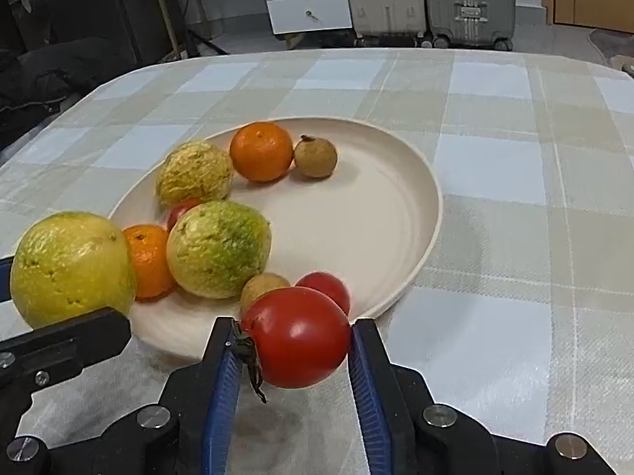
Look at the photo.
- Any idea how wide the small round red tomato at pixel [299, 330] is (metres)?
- roughly 0.027 m
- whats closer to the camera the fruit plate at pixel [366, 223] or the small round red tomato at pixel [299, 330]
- the small round red tomato
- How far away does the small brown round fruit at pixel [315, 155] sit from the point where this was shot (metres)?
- roughly 0.290 m
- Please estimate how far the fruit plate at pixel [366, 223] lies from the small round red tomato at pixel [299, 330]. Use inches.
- roughly 6.0 in
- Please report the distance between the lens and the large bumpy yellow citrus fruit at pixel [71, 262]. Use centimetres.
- roughly 15.4 cm
